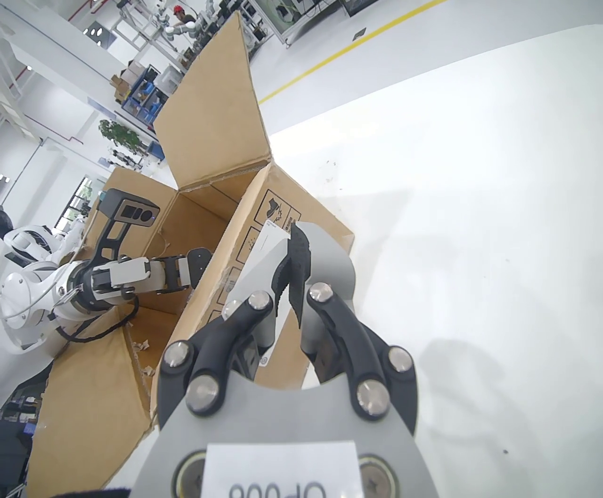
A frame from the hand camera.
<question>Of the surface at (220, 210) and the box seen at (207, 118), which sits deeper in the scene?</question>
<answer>The surface at (220, 210).</answer>
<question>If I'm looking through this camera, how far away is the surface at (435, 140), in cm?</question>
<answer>About 28 cm.</answer>
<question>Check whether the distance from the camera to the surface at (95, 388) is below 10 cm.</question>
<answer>No.</answer>
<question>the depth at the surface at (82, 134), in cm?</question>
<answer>About 564 cm.</answer>
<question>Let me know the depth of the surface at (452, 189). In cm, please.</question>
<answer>About 25 cm.</answer>
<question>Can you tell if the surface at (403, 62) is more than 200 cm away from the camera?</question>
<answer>No.</answer>
